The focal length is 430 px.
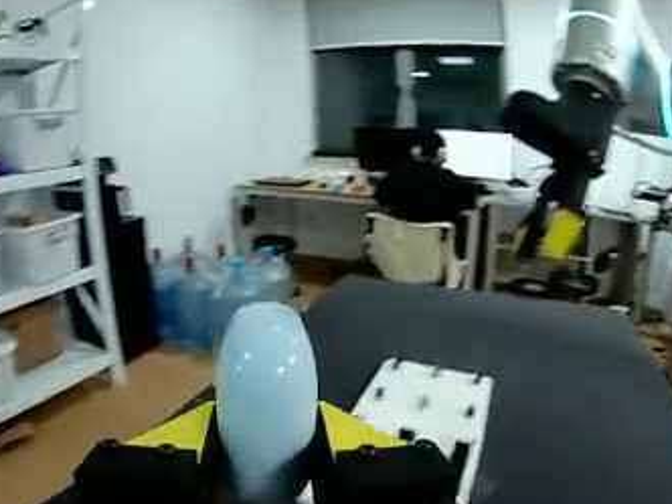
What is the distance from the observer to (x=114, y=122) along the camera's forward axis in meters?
1.96

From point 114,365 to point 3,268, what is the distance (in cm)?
66.7

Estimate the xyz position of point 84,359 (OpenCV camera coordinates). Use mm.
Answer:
(-1073, 478, 1572)

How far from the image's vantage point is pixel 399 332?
72.0cm

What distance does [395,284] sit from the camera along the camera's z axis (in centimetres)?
95.9

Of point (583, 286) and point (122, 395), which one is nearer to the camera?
point (122, 395)

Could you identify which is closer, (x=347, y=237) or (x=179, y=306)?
(x=179, y=306)

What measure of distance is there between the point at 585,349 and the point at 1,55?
1825 millimetres

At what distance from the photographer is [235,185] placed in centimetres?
299.7

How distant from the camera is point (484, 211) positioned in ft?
8.54

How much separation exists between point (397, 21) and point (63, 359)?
317.3cm

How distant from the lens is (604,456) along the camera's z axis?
389 mm

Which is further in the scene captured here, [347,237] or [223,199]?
[347,237]

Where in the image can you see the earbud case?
(266,395)

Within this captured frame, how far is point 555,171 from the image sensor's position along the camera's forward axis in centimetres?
38.7

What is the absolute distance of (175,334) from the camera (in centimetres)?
206.1

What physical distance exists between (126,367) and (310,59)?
9.043 ft

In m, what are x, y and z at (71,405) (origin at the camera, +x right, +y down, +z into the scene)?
(-1.092, 0.670, 1.469)
